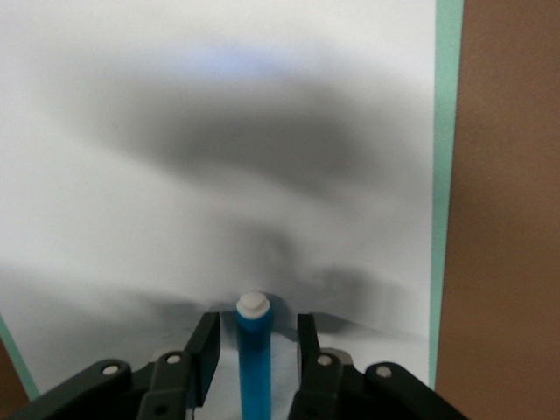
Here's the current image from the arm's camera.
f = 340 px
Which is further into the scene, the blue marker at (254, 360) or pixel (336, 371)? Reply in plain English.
Comparing the blue marker at (254, 360) with pixel (336, 371), the object at greater depth is the blue marker at (254, 360).
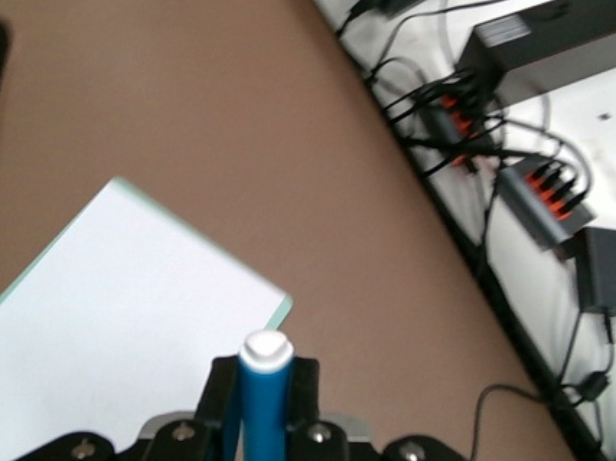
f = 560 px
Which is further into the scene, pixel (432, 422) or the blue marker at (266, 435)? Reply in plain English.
Comparing pixel (432, 422) with the blue marker at (266, 435), the object at greater depth is pixel (432, 422).
